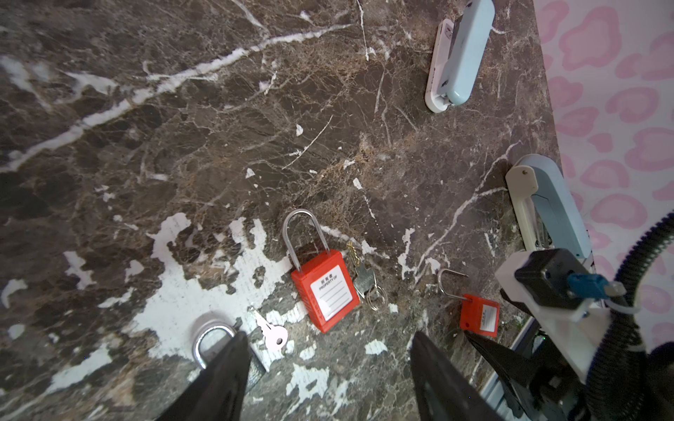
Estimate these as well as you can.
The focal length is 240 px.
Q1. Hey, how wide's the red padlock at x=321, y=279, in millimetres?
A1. Roughly 41 mm.

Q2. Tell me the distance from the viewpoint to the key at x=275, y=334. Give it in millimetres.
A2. Somewhere near 178 mm.

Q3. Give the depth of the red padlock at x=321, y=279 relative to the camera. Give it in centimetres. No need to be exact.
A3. I'd say 18 cm.

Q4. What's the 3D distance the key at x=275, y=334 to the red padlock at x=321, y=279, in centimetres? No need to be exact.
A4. roughly 5 cm

